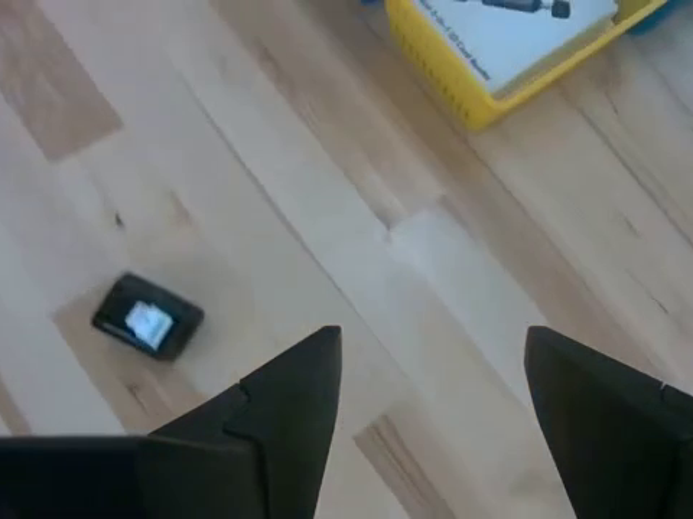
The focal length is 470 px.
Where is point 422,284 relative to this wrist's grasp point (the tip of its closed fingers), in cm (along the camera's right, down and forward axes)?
(2.4, -0.4, 16.7)

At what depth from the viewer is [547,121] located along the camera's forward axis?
0.301m

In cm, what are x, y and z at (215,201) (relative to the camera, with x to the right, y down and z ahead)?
(-7.6, -3.4, 28.3)

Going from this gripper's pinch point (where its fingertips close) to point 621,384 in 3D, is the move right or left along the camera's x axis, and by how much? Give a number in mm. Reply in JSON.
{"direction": "right", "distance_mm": 23}

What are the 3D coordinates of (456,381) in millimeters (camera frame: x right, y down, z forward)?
(64, 70, 262)

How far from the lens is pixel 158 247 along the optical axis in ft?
0.907

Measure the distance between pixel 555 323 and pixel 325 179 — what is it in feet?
0.539

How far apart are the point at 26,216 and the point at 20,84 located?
0.276ft

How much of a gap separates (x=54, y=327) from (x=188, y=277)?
2.90 inches

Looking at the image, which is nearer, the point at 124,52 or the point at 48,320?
the point at 48,320

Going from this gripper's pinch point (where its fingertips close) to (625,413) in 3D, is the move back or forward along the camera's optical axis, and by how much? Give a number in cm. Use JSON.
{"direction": "back", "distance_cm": 4.3}

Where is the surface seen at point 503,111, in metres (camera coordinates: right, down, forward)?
(0.084, -0.079, 0.244)

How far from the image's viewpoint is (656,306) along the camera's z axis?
0.897ft

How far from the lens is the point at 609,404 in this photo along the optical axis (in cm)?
6.9

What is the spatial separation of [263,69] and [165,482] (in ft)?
0.987

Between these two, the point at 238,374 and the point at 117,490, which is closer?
the point at 117,490

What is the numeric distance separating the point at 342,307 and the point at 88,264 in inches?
5.65

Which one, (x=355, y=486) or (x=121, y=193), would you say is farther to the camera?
(x=121, y=193)

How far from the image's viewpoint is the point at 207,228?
0.917 ft

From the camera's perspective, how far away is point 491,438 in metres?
0.255

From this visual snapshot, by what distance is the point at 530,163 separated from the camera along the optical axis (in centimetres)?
29.3

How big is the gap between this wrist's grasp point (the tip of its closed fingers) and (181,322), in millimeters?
164

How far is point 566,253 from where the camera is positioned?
0.280 m

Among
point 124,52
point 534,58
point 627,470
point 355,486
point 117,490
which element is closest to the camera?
point 117,490

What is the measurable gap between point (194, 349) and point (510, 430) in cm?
18.2

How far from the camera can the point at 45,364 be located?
0.856ft

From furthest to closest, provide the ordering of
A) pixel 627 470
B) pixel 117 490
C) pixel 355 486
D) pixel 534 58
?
pixel 534 58
pixel 355 486
pixel 627 470
pixel 117 490
